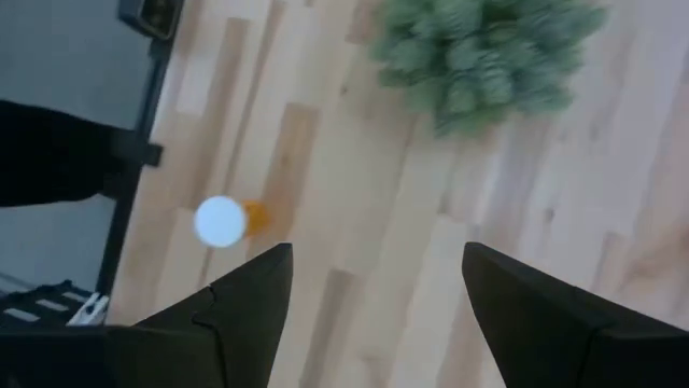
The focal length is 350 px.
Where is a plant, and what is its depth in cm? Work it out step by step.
Pixel: (481, 55)
Endpoints: (384, 67), (579, 67)
Apparent size = 579 - 384 = 195 px
Real size ≈ 13.3 cm
Depth = focal length × real size / apparent size = 350 × 13.3 / 195 = 23.9 cm
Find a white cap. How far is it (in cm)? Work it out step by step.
Pixel: (221, 216)
Endpoints: (220, 196), (220, 247)
Apparent size = 247 - 196 = 51 px
Real size ≈ 4.5 cm
Depth = focal length × real size / apparent size = 350 × 4.5 / 51 = 30.9 cm
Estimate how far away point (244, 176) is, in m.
0.376
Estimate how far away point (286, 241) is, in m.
0.368
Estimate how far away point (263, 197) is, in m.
0.373
